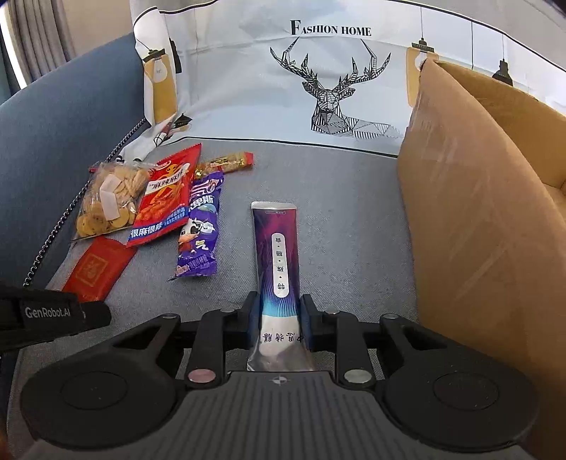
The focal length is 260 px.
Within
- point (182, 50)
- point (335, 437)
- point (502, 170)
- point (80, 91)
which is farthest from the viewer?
point (182, 50)

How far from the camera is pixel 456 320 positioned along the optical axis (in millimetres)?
112

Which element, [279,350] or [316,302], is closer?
[279,350]

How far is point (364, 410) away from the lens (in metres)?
0.045

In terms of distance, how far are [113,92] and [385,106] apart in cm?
38.2

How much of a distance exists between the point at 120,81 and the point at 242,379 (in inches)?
14.45

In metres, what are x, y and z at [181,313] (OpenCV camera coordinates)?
(-0.070, 0.055, 0.174)

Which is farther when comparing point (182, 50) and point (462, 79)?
point (182, 50)

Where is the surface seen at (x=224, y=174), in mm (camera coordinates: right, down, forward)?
(-58, -66, 270)

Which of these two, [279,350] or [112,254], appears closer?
[279,350]

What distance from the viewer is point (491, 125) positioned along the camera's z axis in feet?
0.288

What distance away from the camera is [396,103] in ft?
1.121

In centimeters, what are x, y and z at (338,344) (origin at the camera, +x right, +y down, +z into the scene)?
(1.8, 3.2, 7.3)

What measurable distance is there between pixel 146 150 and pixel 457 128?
0.352m

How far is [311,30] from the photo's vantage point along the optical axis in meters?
0.321

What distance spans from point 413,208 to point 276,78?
29.0cm

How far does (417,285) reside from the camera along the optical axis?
179 mm

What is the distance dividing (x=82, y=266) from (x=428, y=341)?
0.837ft

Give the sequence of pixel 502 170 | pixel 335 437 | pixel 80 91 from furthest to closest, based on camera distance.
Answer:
pixel 80 91
pixel 502 170
pixel 335 437

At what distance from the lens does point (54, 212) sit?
0.613 ft

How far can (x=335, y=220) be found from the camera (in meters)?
0.224

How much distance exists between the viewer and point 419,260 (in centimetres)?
18.0

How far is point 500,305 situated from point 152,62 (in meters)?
0.428
